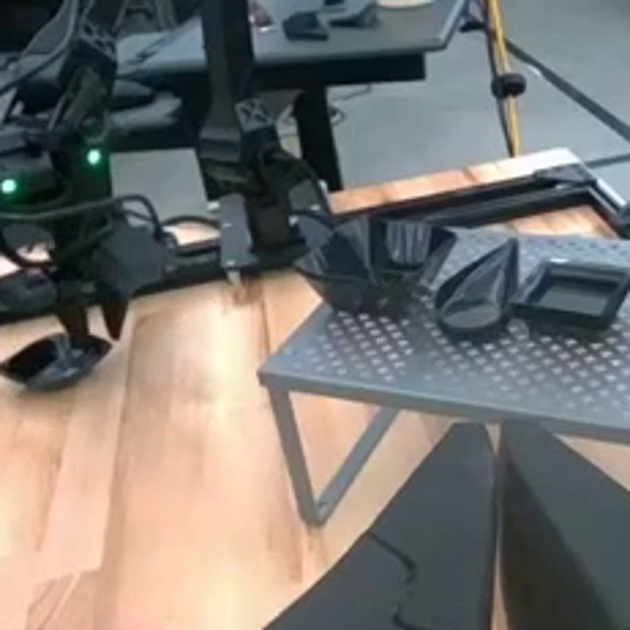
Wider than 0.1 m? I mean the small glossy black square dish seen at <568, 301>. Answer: no
